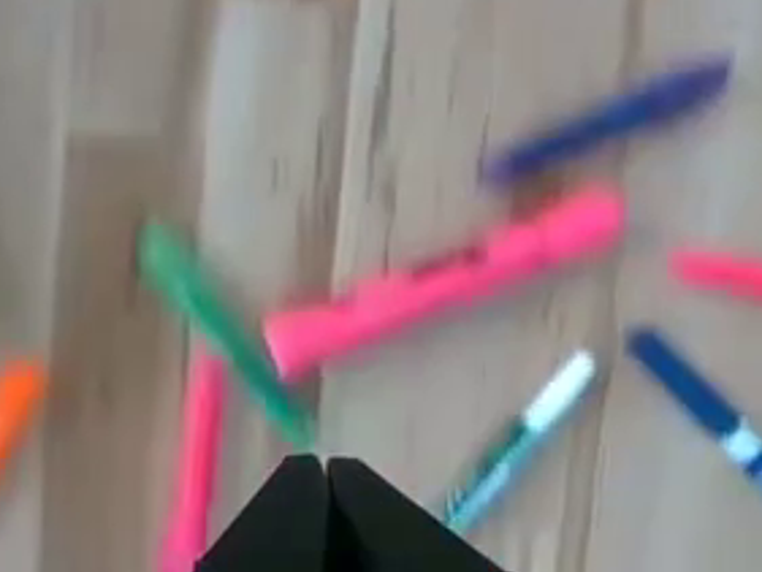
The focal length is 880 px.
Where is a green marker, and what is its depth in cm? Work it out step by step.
Pixel: (226, 332)
Opposite edges: (140, 233), (312, 428)
Apparent span = √((312 − 140)² + (428 − 233)²) = 260 px
Real span ≈ 8.4 cm
Distance = focal length × real span / apparent span = 880 × 8.4 / 260 = 28.4 cm
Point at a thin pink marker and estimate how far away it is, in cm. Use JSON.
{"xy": [193, 467], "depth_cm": 28.5}
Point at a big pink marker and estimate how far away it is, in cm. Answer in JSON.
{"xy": [443, 286], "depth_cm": 27.2}
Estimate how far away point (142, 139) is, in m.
0.276
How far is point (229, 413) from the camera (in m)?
0.285
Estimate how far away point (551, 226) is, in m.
0.276
